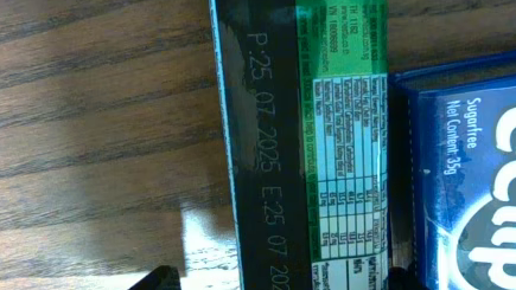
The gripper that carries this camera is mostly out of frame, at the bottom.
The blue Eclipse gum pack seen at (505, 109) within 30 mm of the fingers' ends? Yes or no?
No
